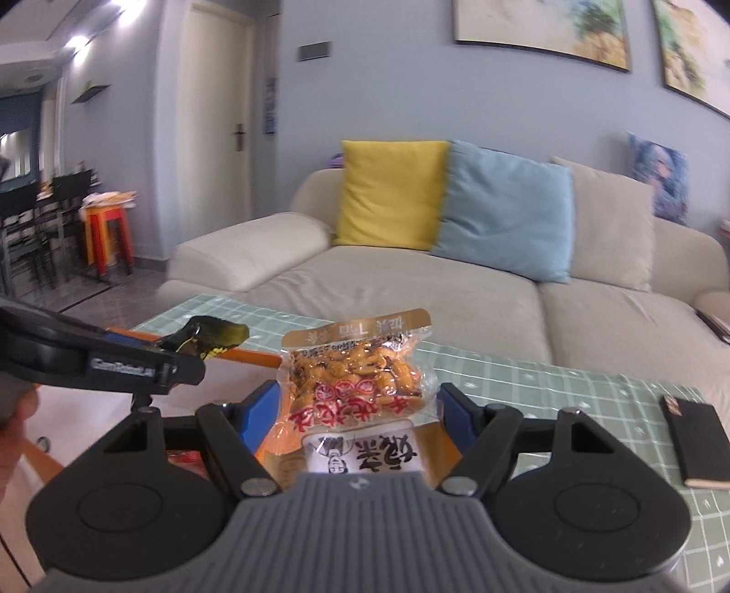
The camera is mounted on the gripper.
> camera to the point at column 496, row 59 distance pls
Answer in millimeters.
About 1053 mm from the camera.
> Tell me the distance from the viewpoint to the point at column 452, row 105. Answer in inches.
47.3 in.
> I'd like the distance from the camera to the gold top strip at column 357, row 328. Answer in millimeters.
Roughly 180 mm from the viewpoint.
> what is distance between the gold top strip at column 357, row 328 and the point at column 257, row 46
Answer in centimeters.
They're about 329.3 cm apart.
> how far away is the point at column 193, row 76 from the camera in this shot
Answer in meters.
Estimated at 1.864 m.
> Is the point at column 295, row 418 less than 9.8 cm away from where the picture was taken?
no
